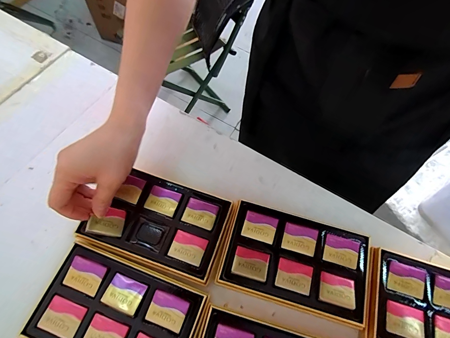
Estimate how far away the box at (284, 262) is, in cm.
34.0
